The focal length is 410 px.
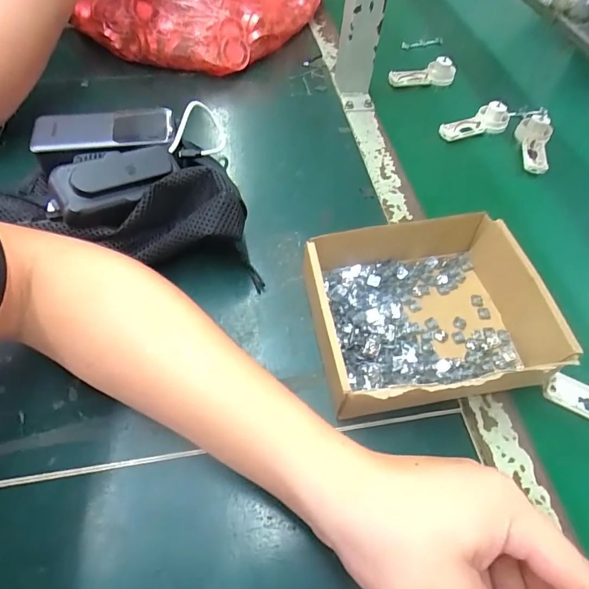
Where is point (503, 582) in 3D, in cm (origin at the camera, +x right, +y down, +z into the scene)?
(11.7, 16.1, 22.9)

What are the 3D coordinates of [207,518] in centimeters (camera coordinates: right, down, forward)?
(-5.6, 14.4, 26.3)

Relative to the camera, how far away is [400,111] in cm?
63.0

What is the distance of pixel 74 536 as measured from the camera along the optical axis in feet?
0.828

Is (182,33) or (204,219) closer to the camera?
(204,219)

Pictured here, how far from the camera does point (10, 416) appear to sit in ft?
0.959

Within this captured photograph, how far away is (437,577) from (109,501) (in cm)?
20.0

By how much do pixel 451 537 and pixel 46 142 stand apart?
0.434 metres

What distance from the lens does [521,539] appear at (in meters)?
0.196

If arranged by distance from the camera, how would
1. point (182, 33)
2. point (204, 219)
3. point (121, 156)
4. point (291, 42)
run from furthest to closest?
point (291, 42), point (182, 33), point (121, 156), point (204, 219)

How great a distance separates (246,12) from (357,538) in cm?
60.4

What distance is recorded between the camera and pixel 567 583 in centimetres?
18.9

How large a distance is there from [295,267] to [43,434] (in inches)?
9.26

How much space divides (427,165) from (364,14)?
309 mm

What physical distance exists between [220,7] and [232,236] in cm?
36.6

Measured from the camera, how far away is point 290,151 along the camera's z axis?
46.3 cm

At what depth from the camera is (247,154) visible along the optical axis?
462 mm

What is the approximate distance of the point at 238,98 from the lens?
52.4 cm

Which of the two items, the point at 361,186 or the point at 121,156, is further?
the point at 361,186

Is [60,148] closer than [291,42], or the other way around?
[60,148]

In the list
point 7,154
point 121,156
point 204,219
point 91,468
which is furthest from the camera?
point 7,154

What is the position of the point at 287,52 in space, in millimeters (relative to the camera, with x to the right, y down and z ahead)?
(-11, -350, 593)

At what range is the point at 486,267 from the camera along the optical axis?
1.165 ft
